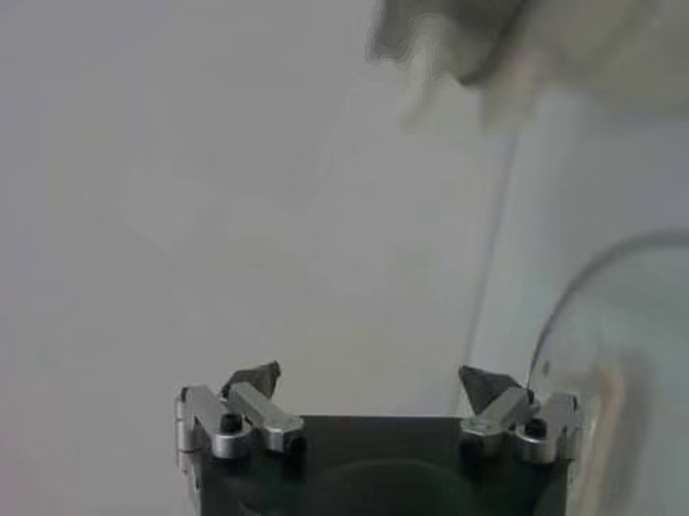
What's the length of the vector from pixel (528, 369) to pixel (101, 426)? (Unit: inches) 22.1
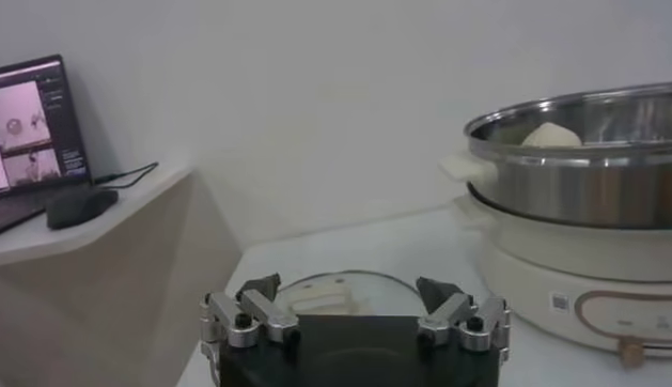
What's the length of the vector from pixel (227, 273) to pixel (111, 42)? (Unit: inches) 20.7
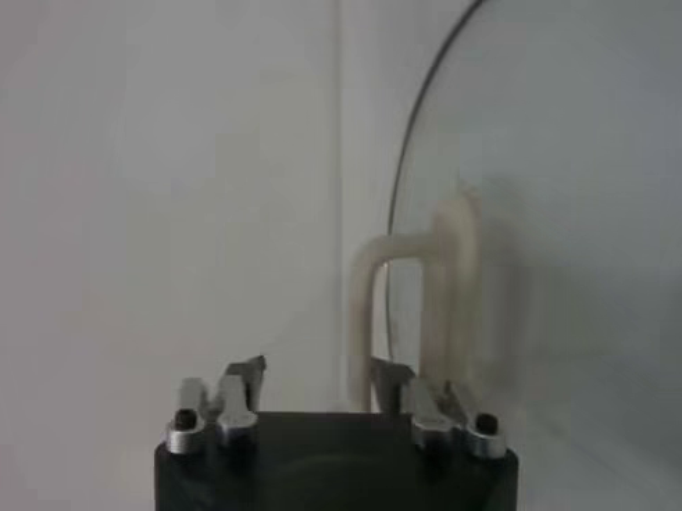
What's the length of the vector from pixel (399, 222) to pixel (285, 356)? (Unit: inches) 11.2
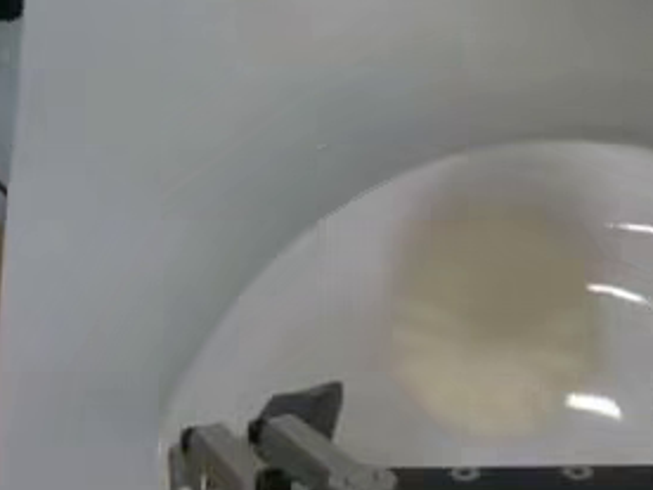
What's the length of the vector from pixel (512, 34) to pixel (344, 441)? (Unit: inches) 6.9
